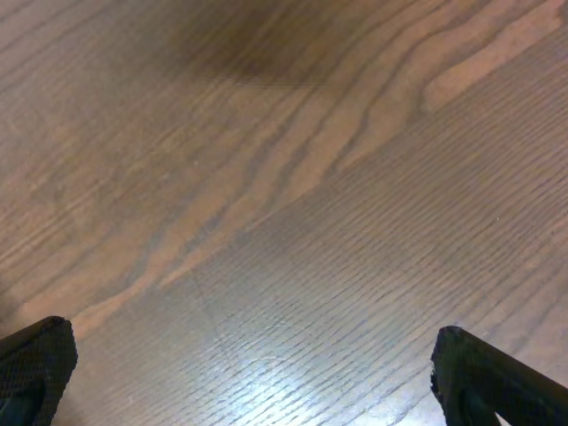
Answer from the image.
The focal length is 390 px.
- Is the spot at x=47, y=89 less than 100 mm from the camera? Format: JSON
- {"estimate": false}
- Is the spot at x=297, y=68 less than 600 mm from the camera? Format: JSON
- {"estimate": true}
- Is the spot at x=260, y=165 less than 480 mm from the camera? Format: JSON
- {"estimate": true}
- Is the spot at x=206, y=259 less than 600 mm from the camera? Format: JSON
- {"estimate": true}
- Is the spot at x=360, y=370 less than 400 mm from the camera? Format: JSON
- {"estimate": true}
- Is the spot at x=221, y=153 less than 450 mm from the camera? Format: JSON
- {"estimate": true}
